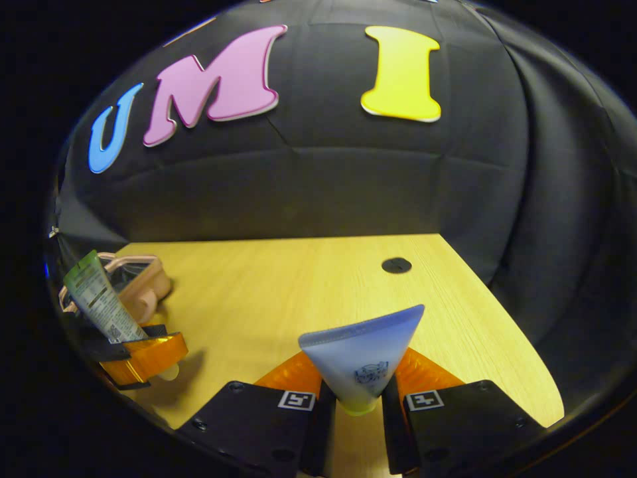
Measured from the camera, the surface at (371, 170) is 0.392 m away.
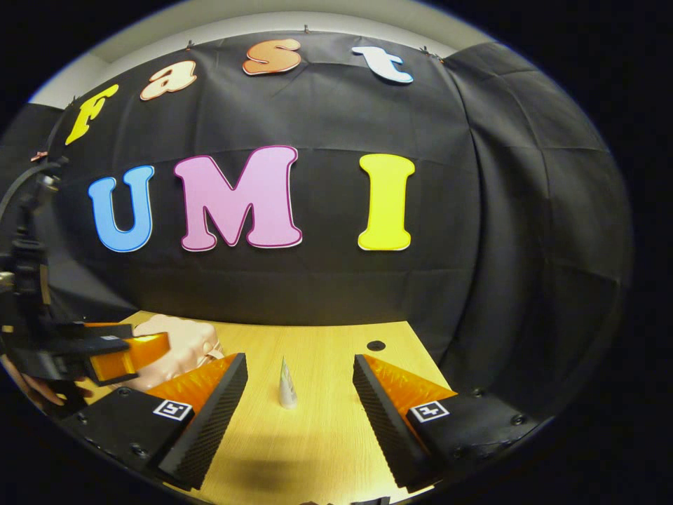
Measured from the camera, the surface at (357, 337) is 0.650 m away.
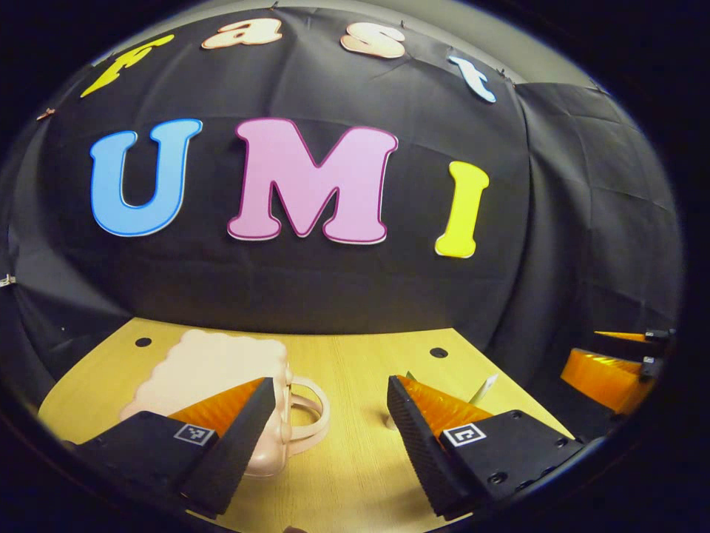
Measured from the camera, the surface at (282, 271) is 0.535 m away.
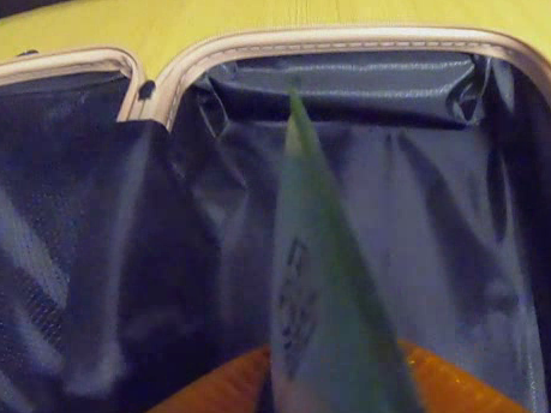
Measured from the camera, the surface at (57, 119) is 0.212 m away.
